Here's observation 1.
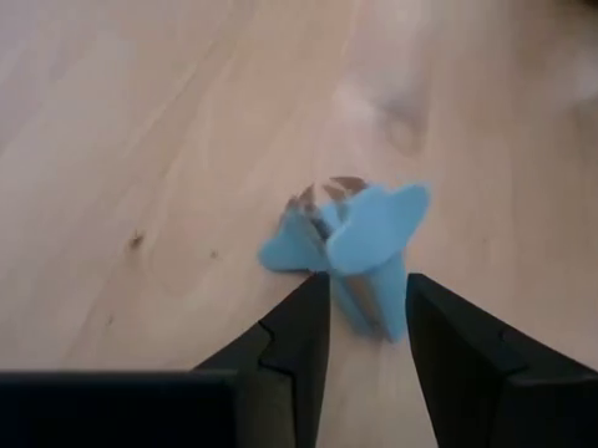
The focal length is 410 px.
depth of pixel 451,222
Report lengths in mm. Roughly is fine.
164
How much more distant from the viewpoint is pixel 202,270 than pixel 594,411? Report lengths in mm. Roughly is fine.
94
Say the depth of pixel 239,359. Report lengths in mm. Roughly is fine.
62
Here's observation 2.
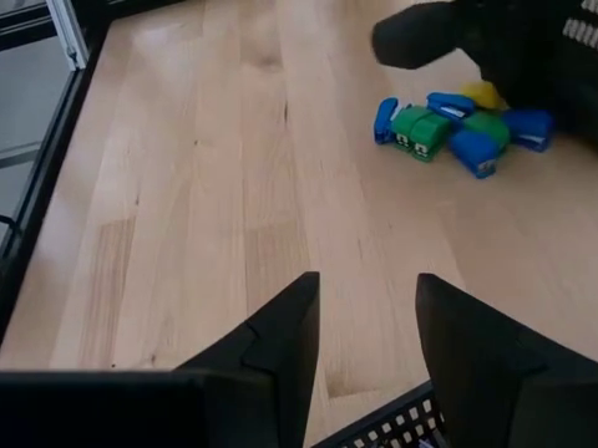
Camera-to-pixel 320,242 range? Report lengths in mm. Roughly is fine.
288
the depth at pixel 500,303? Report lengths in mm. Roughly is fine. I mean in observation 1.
153
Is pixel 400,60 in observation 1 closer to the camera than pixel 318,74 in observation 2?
yep
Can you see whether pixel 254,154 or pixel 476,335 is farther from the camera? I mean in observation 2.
pixel 254,154
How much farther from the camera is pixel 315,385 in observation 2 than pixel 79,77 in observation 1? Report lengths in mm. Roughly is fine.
82
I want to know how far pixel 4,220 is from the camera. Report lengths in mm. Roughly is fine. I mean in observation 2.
374
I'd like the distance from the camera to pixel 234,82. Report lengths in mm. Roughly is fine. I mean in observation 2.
425
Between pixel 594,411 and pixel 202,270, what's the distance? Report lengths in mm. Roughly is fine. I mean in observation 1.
112
